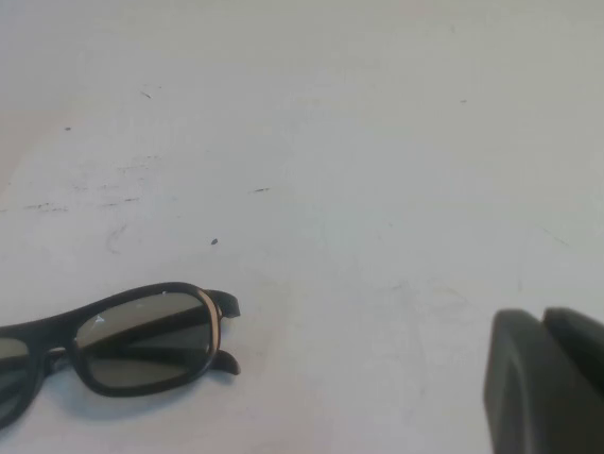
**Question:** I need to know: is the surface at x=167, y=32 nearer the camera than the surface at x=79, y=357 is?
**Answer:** No

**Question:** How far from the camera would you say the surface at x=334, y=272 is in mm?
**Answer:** ~343 mm

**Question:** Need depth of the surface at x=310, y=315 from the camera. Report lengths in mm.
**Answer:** ~322 mm

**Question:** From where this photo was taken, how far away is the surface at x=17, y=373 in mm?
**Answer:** ~298 mm

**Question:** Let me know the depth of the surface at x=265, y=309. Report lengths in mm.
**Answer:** ~329 mm

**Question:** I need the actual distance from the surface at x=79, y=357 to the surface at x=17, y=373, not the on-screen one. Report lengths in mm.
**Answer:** ~31 mm

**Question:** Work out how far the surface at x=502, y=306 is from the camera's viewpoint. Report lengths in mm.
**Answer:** ~311 mm

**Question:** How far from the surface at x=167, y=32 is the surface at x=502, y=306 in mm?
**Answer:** ~439 mm

